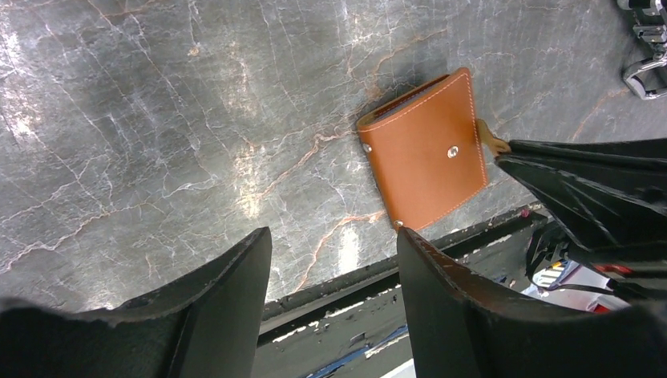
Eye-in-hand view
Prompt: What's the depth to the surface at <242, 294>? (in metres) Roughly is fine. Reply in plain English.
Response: Approximately 0.10 m.

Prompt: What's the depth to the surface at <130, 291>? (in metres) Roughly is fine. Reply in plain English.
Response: Approximately 0.18 m.

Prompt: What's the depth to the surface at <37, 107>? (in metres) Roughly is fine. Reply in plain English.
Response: Approximately 0.13 m.

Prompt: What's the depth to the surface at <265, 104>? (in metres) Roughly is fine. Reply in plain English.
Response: Approximately 0.18 m.

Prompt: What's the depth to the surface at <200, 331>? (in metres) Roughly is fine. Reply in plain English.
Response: Approximately 0.07 m.

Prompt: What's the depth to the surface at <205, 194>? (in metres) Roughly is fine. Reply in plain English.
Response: Approximately 0.18 m.

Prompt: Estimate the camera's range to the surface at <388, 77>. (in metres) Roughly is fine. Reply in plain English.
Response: I'd estimate 0.22 m.

